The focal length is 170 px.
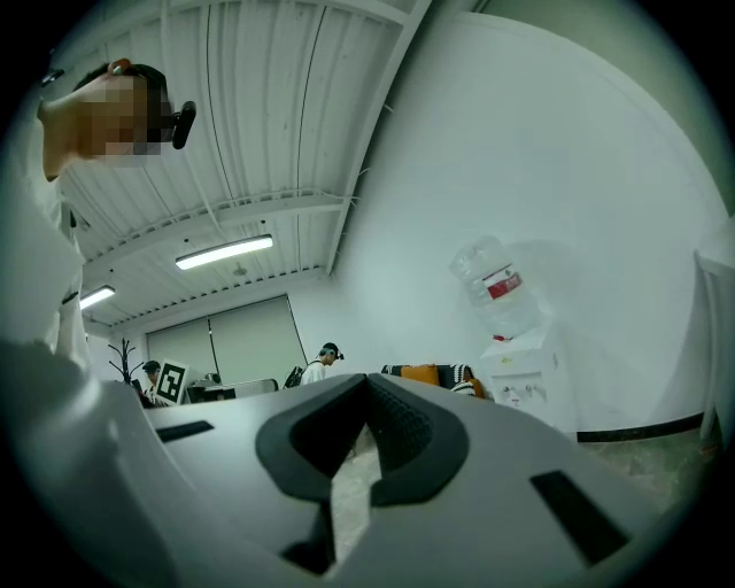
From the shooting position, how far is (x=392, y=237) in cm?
161.6

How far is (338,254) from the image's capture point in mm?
3055

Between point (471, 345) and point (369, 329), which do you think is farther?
point (369, 329)

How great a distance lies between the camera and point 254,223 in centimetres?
185.9

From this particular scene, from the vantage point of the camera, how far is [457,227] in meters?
0.99

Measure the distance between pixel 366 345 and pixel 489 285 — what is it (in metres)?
2.53

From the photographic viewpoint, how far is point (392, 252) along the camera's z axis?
1.67 metres

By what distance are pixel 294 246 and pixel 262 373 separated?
7.655 ft

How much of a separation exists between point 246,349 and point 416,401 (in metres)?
3.69

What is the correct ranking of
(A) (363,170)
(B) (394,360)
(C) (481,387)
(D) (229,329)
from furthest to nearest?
(D) (229,329) → (B) (394,360) → (A) (363,170) → (C) (481,387)

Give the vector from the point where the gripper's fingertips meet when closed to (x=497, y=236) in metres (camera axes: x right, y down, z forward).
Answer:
(0.690, -0.339, 0.678)

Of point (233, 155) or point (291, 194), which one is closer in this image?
point (233, 155)

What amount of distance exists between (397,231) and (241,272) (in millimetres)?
2080

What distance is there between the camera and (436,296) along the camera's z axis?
4.282 feet

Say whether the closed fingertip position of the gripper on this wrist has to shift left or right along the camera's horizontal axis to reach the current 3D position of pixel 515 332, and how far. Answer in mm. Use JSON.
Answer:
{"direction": "right", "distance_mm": 625}

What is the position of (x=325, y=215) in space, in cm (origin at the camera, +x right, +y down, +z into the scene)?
(-63.3, -104.7, 229.7)

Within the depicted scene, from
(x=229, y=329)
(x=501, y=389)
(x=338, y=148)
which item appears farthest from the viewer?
(x=229, y=329)

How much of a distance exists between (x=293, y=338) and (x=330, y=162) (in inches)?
114.18

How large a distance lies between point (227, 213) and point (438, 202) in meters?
2.03

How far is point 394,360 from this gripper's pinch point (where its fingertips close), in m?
2.24

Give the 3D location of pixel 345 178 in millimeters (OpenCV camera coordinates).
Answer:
(-282, -1236, 1729)

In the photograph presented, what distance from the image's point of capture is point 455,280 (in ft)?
3.66

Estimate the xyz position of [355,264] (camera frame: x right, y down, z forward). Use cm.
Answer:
(-21.9, -36.2, 251.6)

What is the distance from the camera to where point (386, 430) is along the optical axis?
80 mm

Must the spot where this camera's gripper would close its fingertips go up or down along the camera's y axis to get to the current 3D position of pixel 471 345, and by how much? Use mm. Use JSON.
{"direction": "down", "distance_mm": 343}

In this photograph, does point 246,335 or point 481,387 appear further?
point 246,335

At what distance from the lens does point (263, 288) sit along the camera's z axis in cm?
312.3
